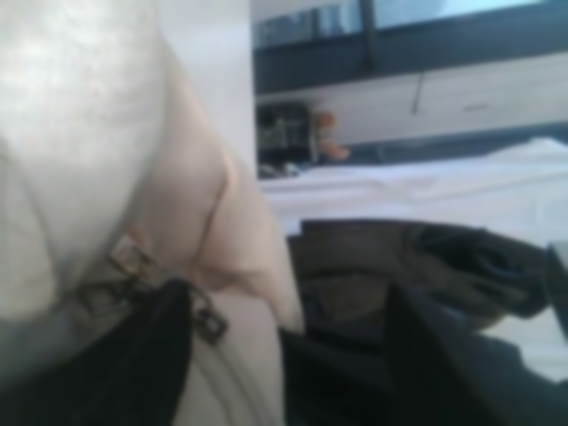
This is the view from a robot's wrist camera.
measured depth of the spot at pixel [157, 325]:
0.09m.
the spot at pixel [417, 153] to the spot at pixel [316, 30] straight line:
1.20m.
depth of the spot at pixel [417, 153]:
2.89m.
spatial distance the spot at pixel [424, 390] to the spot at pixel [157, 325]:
0.06m.
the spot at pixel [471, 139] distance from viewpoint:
2.87m.
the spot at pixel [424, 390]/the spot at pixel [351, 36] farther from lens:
The spot at pixel [351, 36].
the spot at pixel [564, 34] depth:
2.08m.
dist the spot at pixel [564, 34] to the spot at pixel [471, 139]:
0.89m.
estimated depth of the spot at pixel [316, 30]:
2.08m.
